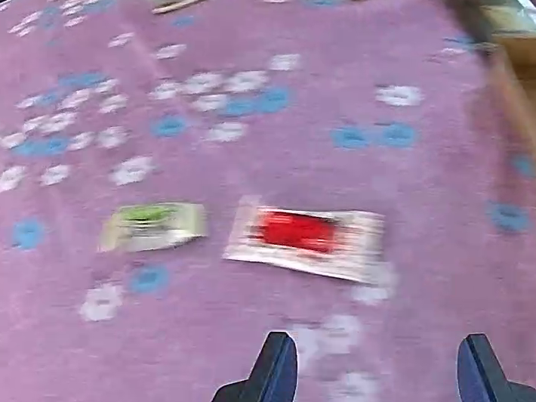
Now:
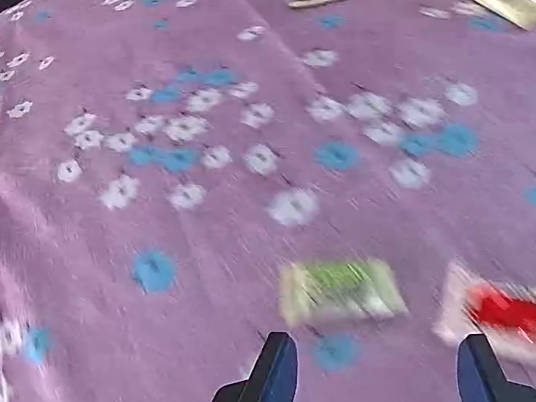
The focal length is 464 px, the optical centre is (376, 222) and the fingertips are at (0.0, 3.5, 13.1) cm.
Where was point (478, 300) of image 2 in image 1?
[265, 225]
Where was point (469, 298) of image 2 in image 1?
[257, 225]
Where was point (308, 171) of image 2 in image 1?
[146, 141]
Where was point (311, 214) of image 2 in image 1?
[142, 174]
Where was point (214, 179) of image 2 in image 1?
[76, 158]
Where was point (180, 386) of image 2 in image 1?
[39, 321]
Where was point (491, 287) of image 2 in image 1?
[279, 214]
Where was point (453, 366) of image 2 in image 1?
[242, 283]
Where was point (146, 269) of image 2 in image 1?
[22, 235]
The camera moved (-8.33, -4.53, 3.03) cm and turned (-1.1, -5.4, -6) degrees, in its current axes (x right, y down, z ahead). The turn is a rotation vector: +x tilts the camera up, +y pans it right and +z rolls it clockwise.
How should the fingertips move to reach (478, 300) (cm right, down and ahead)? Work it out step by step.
In image 1: (265, 225)
Lens distortion: small
Without the rotation = (265, 225) rotated by (1.1, 5.4, 6) degrees = (311, 207)
Disparity in x = 311 - 478 = -167 px
Pixels from centre = 311 - 376 = -65 px
Depth = (focal length * move right - pixels from centre * move ahead) / disparity = (464 * (-8.33) - (-65) * 3.03) / (-167) = (-3865.12 - (-196.95)) / (-167) = -3668.17 / (-167) = 22.0 cm
Right of the camera ~ 5.0 cm
Down from the camera ~ 3.8 cm
From the fingertips = (right, down, depth) - fingertips = (5.0, 3.8, 22.0) - (0.0, 3.5, 13.1) = (5.0, 0.3, 8.9) cm
Between the fingers? no
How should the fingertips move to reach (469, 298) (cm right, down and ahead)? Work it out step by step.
In image 1: (257, 225)
Lens distortion: small
Without the rotation = (257, 225) rotated by (1.1, 5.4, 6) degrees = (303, 206)
Disparity in x = 303 - 469 = -166 px
Pixels from centre = 303 - 376 = -73 px
Depth = (focal length * move right - pixels from centre * move ahead) / disparity = (464 * (-8.33) - (-73) * 3.03) / (-166) = (-3865.12 - (-221.19)) / (-166) = -3643.93 / (-166) = 22.0 cm
Right of the camera ~ 4.6 cm
Down from the camera ~ 3.7 cm
From the fingertips = (right, down, depth) - fingertips = (4.6, 3.7, 22.0) - (0.0, 3.5, 13.1) = (4.6, 0.2, 8.9) cm
Between the fingers? no
